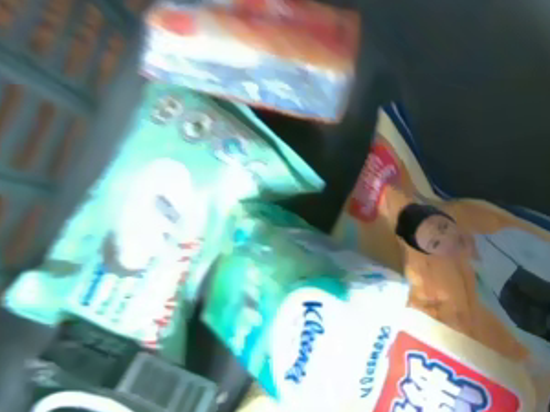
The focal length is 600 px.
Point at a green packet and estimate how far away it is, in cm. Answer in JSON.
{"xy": [200, 160], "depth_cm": 21.5}
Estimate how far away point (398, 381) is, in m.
0.178
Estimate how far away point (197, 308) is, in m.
0.224
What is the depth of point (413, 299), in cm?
18.1
